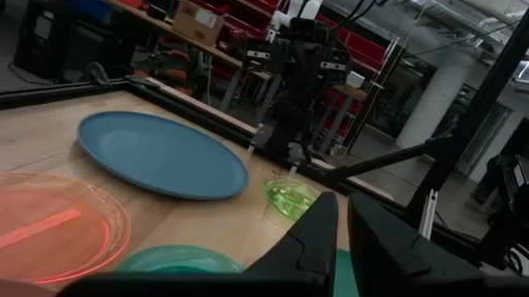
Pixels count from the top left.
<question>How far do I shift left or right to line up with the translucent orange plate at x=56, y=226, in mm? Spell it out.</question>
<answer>left two hundred sixty-five millimetres</answer>
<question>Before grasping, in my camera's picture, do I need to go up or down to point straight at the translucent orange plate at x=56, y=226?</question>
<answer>down</answer>
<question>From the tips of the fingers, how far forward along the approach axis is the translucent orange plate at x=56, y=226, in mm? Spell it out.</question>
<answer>one hundred eighty-five millimetres</answer>
